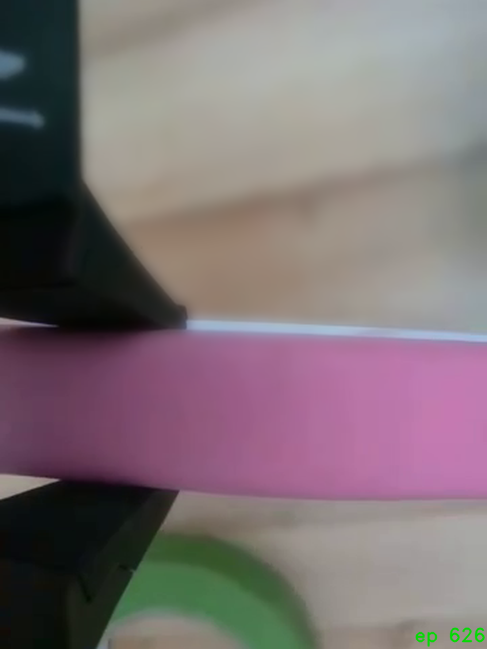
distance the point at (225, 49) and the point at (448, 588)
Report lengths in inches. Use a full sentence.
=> The point at (225, 49) and the point at (448, 588) are 9.3 inches apart.
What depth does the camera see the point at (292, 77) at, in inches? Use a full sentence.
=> The range from the camera to the point at (292, 77) is 7.0 inches.
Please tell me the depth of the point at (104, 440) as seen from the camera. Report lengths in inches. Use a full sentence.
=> As far as I can tell, the point at (104, 440) is 3.2 inches from the camera.
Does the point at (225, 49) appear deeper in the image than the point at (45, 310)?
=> yes
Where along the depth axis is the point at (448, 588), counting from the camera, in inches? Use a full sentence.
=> The z-distance from the camera to the point at (448, 588) is 6.9 inches.
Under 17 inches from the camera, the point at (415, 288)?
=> yes
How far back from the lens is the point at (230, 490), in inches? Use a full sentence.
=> The picture puts the point at (230, 490) at a depth of 3.2 inches.
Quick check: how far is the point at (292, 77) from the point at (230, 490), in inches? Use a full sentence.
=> The vector from the point at (292, 77) to the point at (230, 490) has a length of 6.3 inches.
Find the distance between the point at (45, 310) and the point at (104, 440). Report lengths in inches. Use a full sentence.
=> Measured point to point, the point at (45, 310) and the point at (104, 440) are 1.0 inches apart.
